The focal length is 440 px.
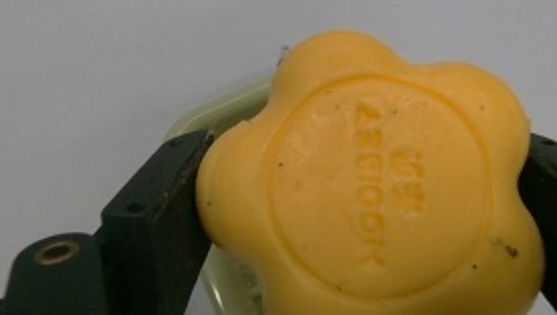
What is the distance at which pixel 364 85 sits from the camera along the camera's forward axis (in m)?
0.07

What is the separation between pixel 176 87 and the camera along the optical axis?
8.02 inches

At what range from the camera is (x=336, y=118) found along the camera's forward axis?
66 mm

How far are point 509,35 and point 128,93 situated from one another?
18.5 cm

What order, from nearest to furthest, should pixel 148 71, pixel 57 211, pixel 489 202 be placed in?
pixel 489 202 < pixel 57 211 < pixel 148 71

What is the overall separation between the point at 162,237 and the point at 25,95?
17.2 cm

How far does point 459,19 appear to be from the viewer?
0.21 meters

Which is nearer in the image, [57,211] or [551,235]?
[551,235]

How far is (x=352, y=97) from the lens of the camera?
0.07 meters

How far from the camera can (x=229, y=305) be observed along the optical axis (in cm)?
13.6

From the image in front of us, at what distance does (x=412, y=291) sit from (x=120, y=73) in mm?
184

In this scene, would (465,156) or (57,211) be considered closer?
(465,156)

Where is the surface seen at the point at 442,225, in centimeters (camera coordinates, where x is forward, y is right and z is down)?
(6.1, 2.3, 1.0)

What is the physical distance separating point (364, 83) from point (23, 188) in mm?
172

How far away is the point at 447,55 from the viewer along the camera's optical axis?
0.20 meters

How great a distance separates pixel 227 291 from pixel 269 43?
0.397 ft

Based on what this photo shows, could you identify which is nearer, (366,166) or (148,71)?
(366,166)

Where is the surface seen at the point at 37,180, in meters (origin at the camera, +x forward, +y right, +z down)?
(0.191, -0.100, 0.009)

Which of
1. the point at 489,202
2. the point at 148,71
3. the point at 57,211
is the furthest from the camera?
the point at 148,71

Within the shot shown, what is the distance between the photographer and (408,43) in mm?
206

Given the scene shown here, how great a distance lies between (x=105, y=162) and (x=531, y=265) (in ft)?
0.56

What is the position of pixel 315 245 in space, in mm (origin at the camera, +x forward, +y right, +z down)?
(62, 5, 12)

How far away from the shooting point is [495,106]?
67mm
